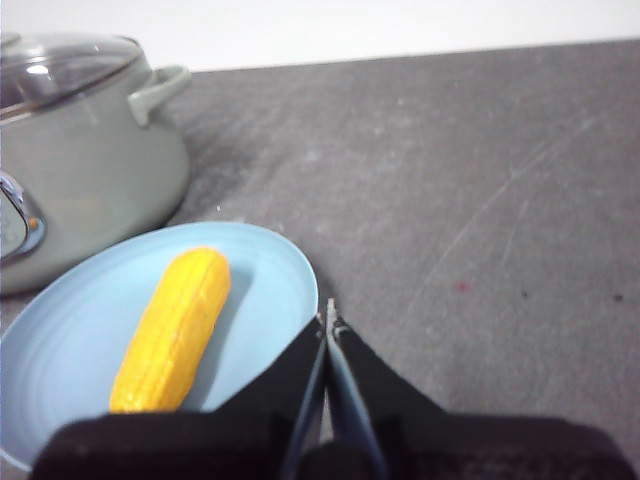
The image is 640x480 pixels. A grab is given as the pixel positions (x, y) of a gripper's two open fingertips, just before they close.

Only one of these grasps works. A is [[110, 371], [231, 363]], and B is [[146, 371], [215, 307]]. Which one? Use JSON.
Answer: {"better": "A", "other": "too_narrow"}

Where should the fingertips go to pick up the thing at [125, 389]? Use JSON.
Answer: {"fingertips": [[129, 332], [241, 333]]}

